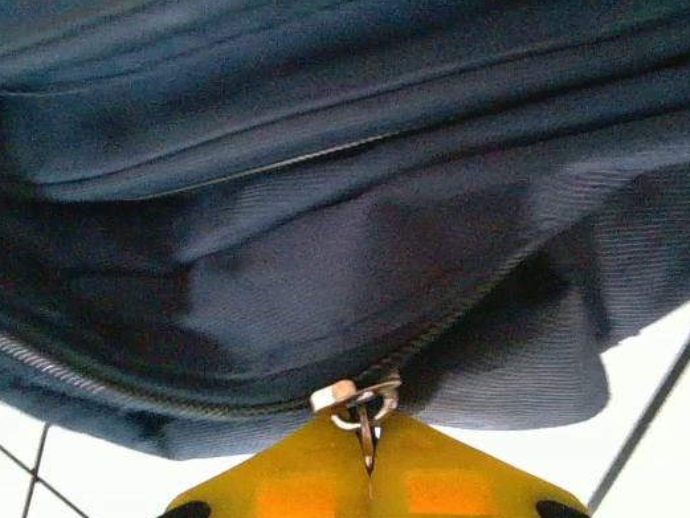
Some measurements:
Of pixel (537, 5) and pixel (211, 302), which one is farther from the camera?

pixel (211, 302)

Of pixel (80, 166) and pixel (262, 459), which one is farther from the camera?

pixel (80, 166)

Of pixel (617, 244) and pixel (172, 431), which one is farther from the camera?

pixel (172, 431)

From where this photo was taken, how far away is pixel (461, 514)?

0.065 meters

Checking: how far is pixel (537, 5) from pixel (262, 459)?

0.104 meters

